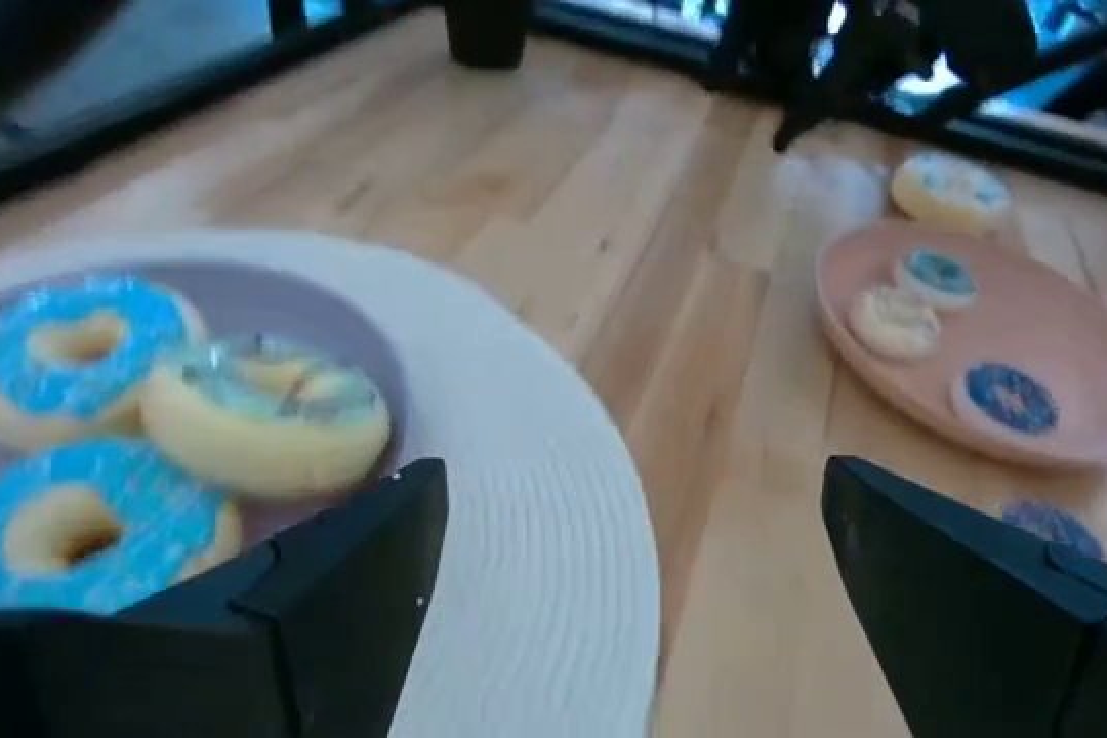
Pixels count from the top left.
The breadth of the blue sprinkled donut at (x=1011, y=398) is about 4.8 centimetres.
The real-world width of the small donut at (x=269, y=417) is close to 8.0 centimetres.
From the pink plate at (x=1034, y=326) to the small donut at (x=269, y=417) it is 41.9 centimetres.
